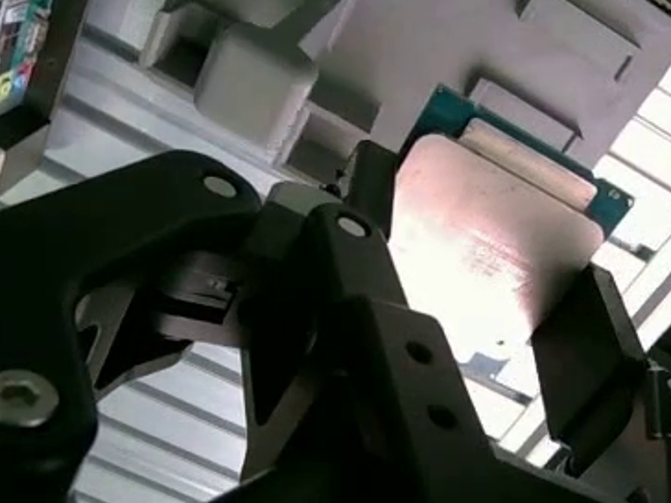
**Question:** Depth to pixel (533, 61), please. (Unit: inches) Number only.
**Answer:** 13.3

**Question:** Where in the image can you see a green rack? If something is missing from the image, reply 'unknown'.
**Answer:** unknown

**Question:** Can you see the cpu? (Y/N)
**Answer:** Y

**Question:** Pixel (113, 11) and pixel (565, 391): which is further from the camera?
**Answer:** pixel (113, 11)

